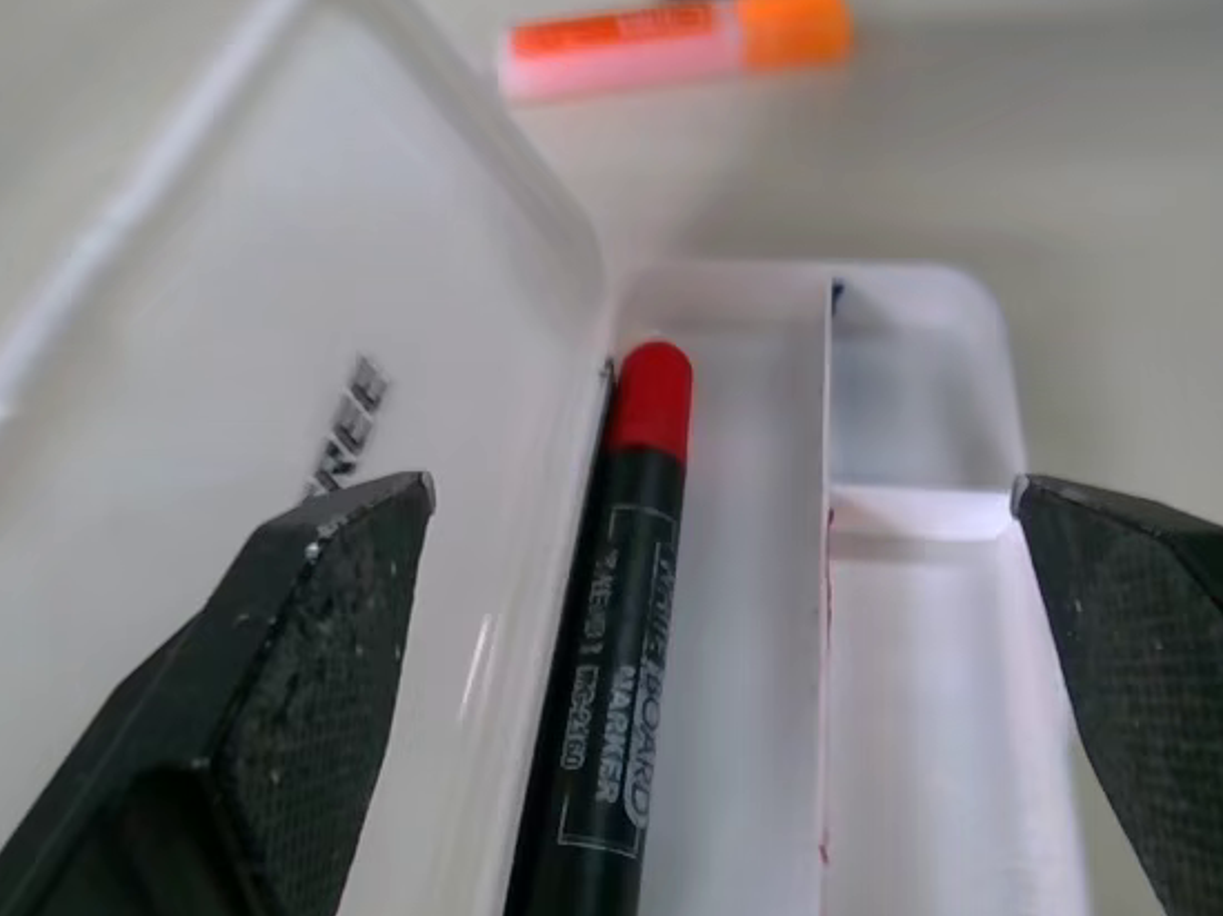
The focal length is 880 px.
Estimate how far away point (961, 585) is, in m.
0.169
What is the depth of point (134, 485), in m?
0.105
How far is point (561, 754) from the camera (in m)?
0.141
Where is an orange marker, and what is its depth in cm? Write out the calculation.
Position in the image: (781, 25)
Edges: (499, 61), (850, 18)
Size in the image = √((850 - 499)² + (61 - 18)²) = 354 px
Physical size ≈ 11.2 cm
Depth = focal length × physical size / size in the image = 880 × 11.2 / 354 = 27.8 cm
